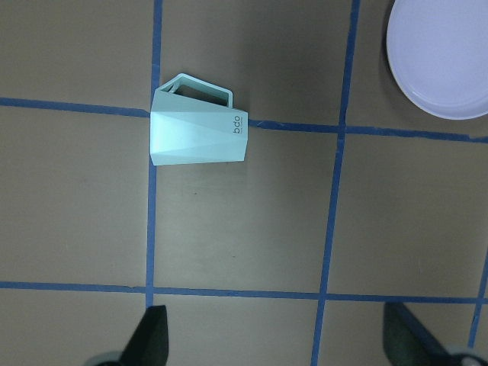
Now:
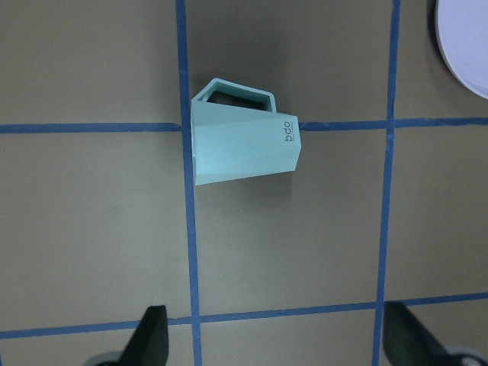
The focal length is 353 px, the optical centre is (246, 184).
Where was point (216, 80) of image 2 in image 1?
[181, 75]
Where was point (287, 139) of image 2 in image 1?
[236, 131]
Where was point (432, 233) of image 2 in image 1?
[376, 235]
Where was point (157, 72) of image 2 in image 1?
[132, 63]
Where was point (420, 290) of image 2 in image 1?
[362, 288]
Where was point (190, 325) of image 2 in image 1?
[144, 295]
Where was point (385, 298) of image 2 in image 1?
[328, 291]
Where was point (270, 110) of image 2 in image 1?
[227, 105]
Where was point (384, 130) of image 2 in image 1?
[336, 135]
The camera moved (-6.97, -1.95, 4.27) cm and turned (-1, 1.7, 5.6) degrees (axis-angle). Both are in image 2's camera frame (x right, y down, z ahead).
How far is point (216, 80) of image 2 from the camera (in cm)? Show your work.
Match in image 1: (181, 75)
Lens distortion: small
Without the rotation = (181, 75) rotated by (1, -1.7, -5.6) degrees = (159, 75)
Disparity in x = 159 − 216 = -57 px
Pixels from centre = 159 − 246 = -87 px
Depth = (focal length × move right − pixels from centre × move ahead) ÷ disparity = (353 × (-6.97) − (-87) × 4.27) ÷ (-57) = (-2460.41 − (-371.49)) ÷ (-57) = -2088.92 ÷ (-57) = 36.6 cm
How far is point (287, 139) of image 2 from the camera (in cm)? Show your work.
Match in image 1: (236, 131)
Lens distortion: small
Without the rotation = (236, 131) rotated by (1, -1.7, -5.6) degrees = (220, 126)
Disparity in x = 220 − 287 = -67 px
Pixels from centre = 220 − 246 = -26 px
Depth = (focal length × move right − pixels from centre × move ahead) ÷ disparity = (353 × (-6.97) − (-26) × 4.27) ÷ (-67) = (-2460.41 − (-111.02)) ÷ (-67) = -2349.39 ÷ (-67) = 35.1 cm
